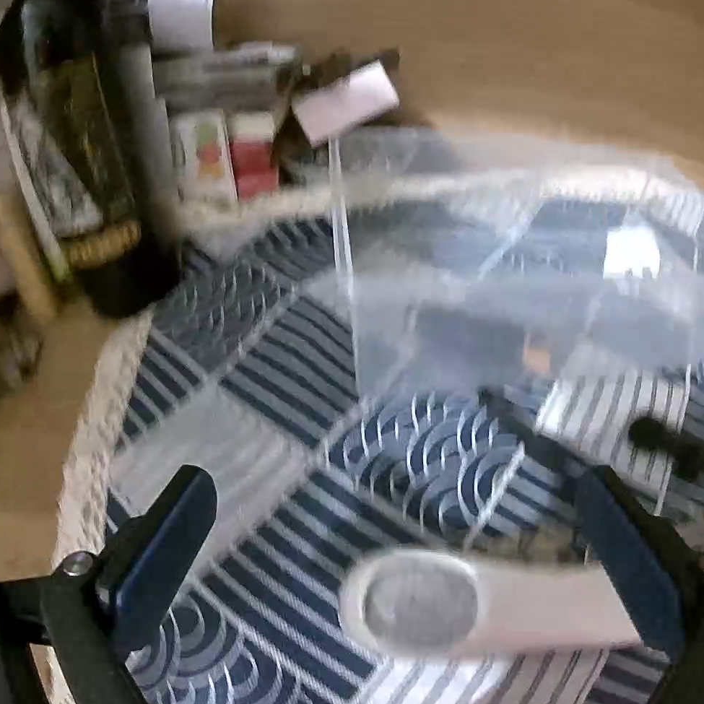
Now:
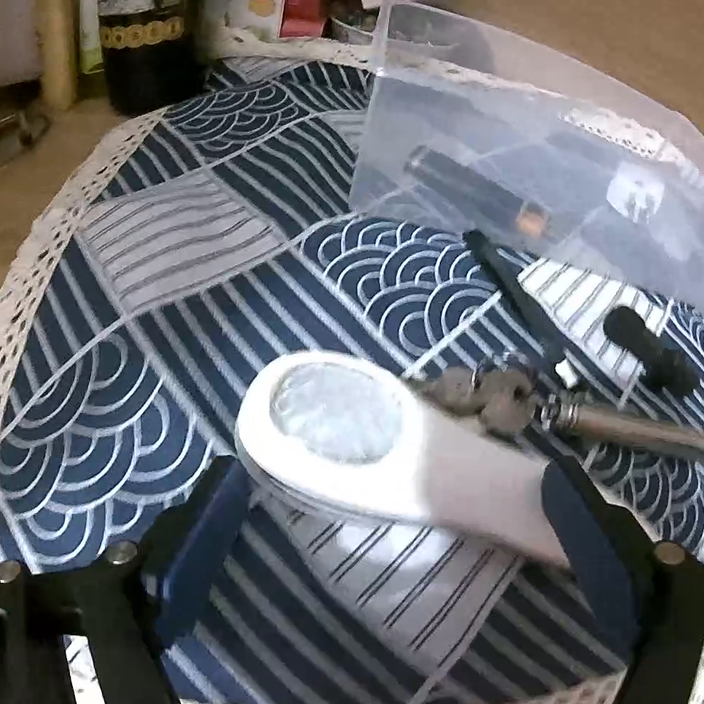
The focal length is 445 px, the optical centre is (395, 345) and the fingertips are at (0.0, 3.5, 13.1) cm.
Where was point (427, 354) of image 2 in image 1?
[470, 536]
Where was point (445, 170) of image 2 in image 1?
[441, 324]
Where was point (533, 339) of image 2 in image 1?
[565, 479]
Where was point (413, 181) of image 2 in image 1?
[412, 342]
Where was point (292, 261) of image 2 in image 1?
[322, 477]
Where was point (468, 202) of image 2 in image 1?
[471, 351]
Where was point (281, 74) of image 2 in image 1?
[253, 242]
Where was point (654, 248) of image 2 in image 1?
[661, 316]
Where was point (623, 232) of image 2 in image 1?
[628, 313]
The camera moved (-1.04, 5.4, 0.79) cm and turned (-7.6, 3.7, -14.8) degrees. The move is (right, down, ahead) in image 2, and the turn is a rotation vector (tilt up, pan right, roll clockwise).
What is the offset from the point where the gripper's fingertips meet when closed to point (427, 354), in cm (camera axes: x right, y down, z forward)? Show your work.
Same point in image 1: (470, 536)
Lens distortion: too large to triangulate
Estimated depth ≈ 16.6 cm
Right of the camera = (x - centre x) × depth / focal length = (427 - 395) × 16.6 / 445 = 1.2 cm
Down from the camera = (y - centre y) × depth / focal length = (354 - 345) × 16.6 / 445 = 0.3 cm
Offset = (right, down, depth) - fingertips = (1.2, 0.3, 16.6) - (0.0, 3.5, 13.1) = (1.2, -3.2, 3.5) cm
Between the fingers? no
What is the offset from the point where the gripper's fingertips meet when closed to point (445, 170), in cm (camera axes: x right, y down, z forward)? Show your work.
Same point in image 1: (441, 324)
Lens distortion: too large to triangulate
Estimated depth ≈ 17.5 cm
Right of the camera ≈ 2.1 cm
Down from the camera ≈ -7.3 cm
Offset = (right, down, depth) - fingertips = (2.1, -7.3, 17.5) - (0.0, 3.5, 13.1) = (2.1, -10.8, 4.4) cm
Between the fingers? no
